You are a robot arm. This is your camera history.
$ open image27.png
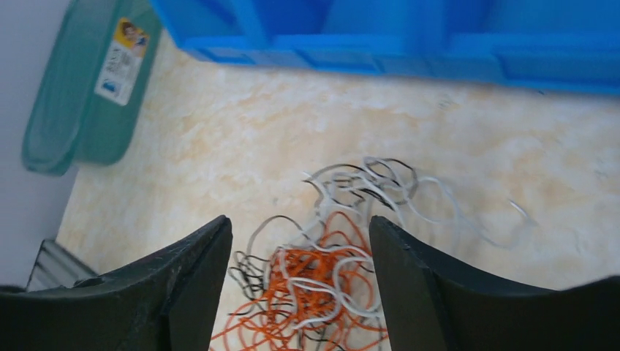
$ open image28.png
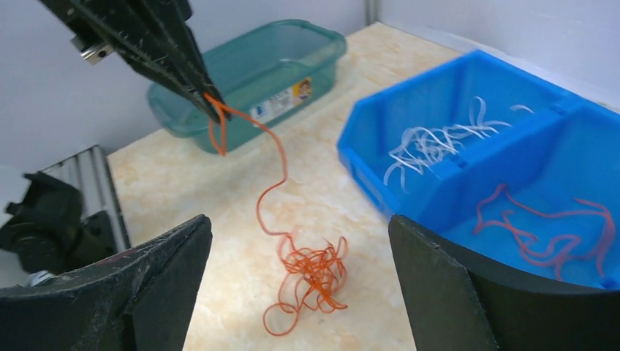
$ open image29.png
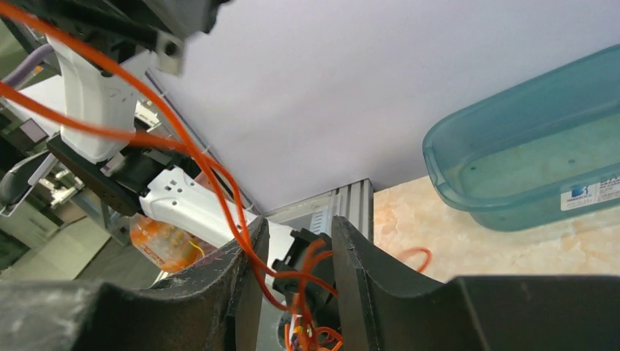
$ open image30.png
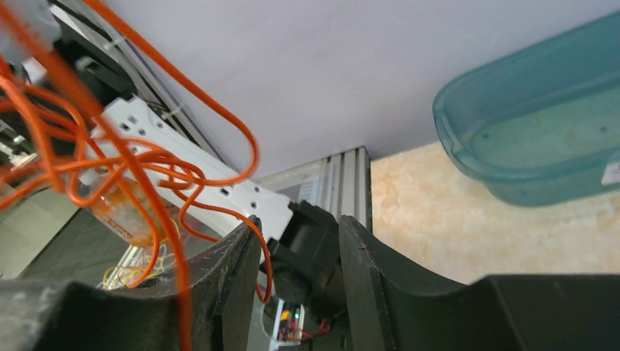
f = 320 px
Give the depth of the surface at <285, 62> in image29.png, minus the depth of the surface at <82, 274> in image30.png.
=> -1.899 metres
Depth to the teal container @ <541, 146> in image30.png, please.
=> 0.427 metres
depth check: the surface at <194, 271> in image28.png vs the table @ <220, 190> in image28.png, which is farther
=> The table @ <220, 190> in image28.png
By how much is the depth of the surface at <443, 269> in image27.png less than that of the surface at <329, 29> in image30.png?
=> 0.398 metres
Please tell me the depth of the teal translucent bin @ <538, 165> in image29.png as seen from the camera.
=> 0.483 metres
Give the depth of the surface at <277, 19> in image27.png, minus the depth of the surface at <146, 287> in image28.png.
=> 0.186 metres
